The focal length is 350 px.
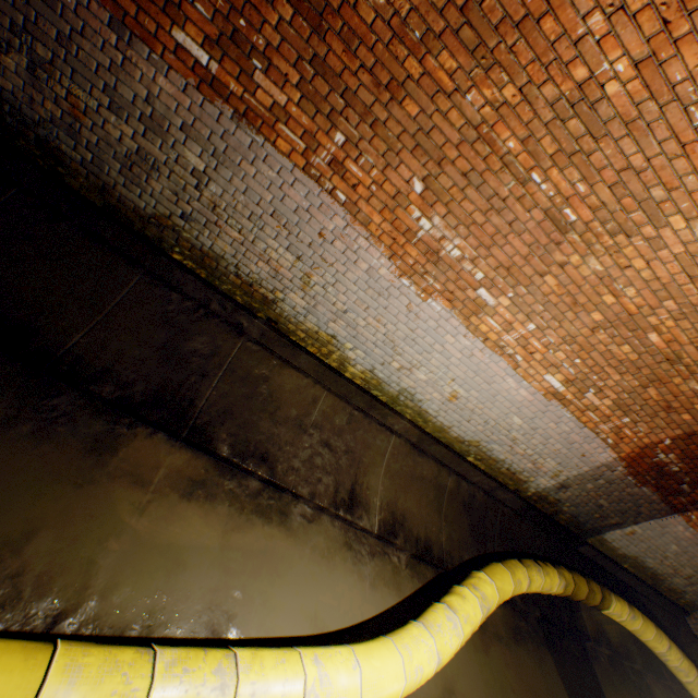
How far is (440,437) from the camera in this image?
209 inches

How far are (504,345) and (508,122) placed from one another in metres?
2.36

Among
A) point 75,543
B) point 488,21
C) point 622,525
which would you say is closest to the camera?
point 488,21

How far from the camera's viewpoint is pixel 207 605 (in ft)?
9.14

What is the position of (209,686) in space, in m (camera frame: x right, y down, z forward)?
(-0.78, 1.89, 1.95)

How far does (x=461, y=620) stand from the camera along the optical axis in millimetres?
3471

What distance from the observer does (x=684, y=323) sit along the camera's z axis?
11.2 feet

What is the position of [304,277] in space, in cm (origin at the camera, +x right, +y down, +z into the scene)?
(-49, -79, 386)

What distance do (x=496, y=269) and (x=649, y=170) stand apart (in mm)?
1335

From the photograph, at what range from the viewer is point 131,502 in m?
2.86

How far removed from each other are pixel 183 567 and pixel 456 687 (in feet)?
10.9

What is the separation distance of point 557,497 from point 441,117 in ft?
20.2

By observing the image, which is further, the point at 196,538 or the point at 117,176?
the point at 117,176

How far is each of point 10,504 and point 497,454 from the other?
18.3 ft

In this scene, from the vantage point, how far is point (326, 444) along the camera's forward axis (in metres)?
4.42

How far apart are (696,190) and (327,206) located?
9.15 ft

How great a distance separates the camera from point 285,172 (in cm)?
322

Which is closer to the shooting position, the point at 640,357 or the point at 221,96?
the point at 221,96

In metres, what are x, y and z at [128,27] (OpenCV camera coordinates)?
(-1.70, -2.47, 2.68)

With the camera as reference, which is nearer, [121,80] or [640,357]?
[121,80]

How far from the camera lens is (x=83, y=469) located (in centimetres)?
278

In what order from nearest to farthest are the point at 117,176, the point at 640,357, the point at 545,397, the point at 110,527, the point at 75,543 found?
the point at 75,543, the point at 110,527, the point at 117,176, the point at 640,357, the point at 545,397

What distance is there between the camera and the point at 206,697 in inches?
75.8
